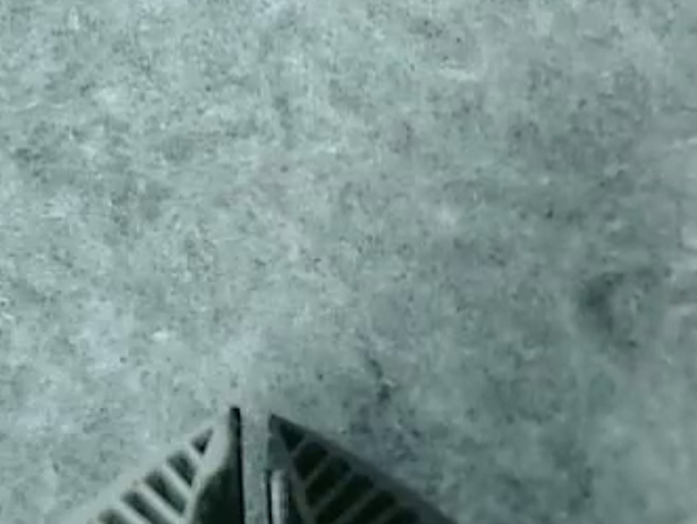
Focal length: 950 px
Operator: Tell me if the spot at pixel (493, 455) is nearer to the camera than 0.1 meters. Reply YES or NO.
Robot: NO
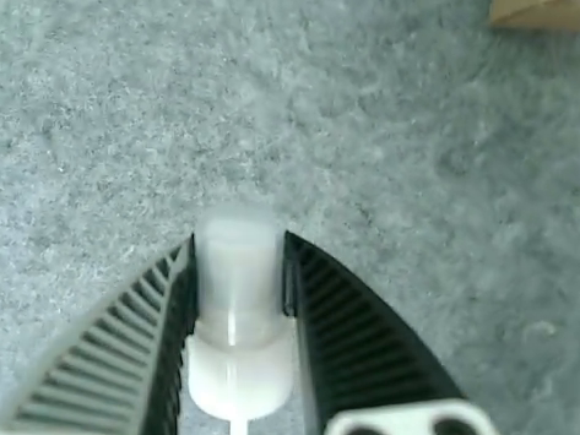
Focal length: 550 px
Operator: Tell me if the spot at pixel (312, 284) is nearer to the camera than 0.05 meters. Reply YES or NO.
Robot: NO
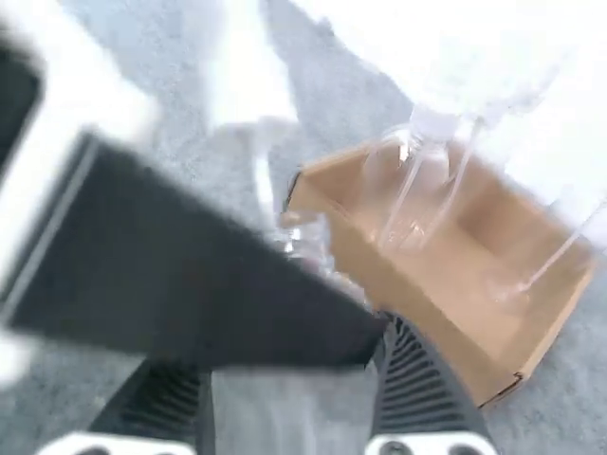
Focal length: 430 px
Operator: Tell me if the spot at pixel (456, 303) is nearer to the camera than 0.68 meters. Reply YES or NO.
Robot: YES
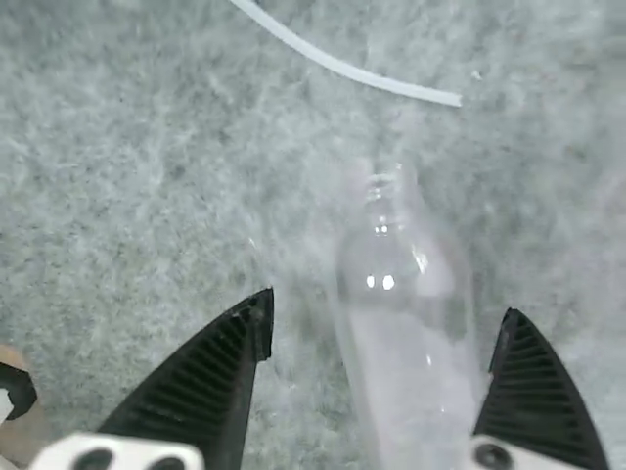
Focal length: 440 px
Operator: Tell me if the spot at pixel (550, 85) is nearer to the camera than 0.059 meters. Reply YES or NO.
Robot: NO
